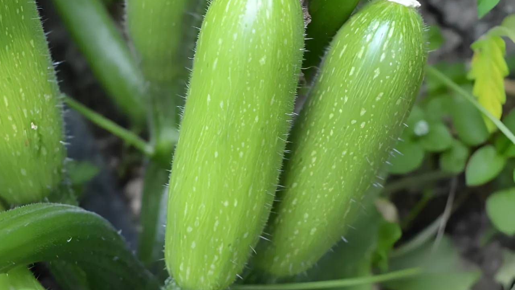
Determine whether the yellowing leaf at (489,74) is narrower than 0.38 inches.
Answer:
no
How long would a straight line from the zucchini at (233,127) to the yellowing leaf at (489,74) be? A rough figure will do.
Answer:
7 inches
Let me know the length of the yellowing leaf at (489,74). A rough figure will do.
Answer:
2 inches
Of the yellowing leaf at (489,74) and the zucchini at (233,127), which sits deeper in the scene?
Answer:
the yellowing leaf
